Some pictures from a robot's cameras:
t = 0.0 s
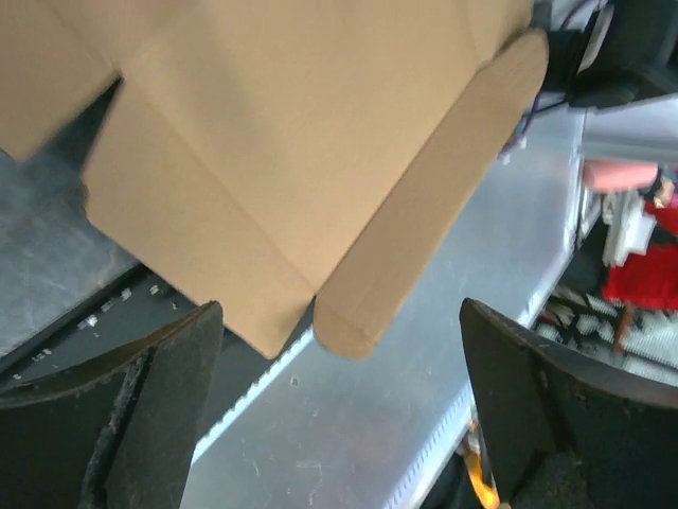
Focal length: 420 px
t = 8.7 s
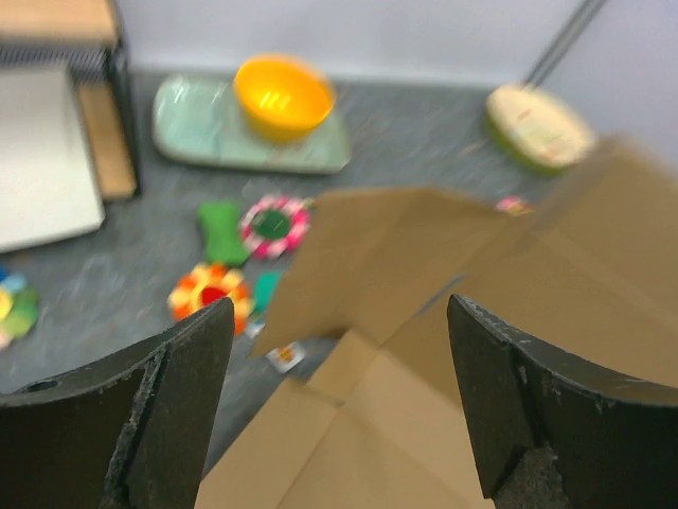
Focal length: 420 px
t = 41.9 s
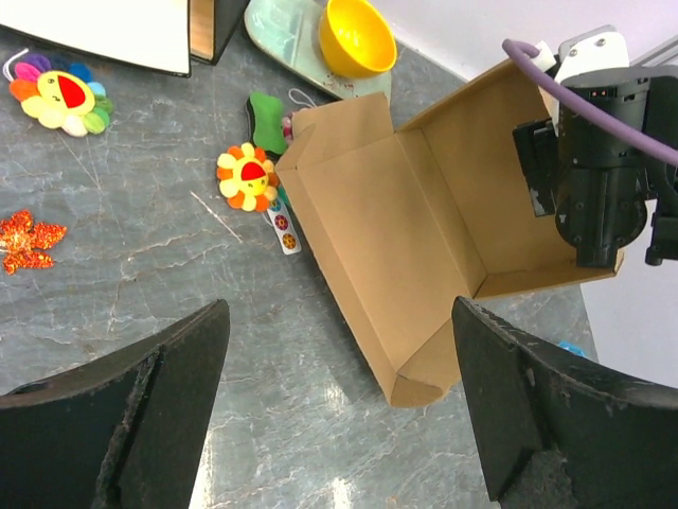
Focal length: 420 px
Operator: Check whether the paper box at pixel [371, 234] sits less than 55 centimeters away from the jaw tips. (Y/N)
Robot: Y
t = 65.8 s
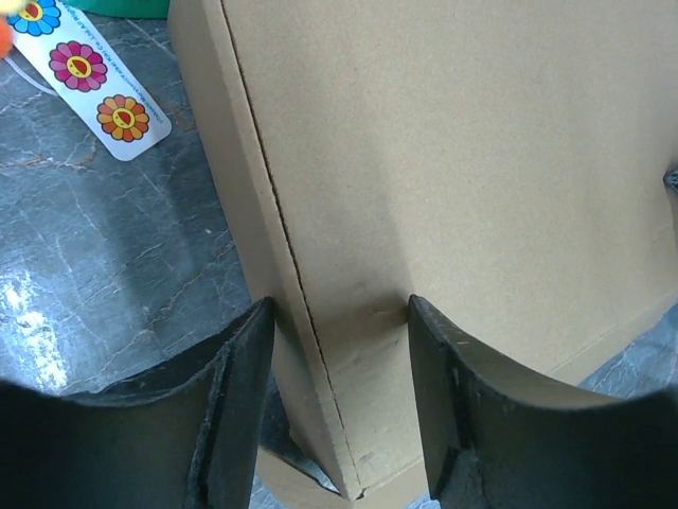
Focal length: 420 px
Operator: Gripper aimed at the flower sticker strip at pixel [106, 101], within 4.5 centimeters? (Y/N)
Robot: N
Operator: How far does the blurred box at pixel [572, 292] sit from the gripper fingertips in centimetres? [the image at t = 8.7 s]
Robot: 17 centimeters
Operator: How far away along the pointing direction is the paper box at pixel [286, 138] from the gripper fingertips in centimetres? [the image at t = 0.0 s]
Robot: 13 centimeters
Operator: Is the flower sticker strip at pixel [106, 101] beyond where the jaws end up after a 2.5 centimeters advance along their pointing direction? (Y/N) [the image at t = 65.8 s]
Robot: Y
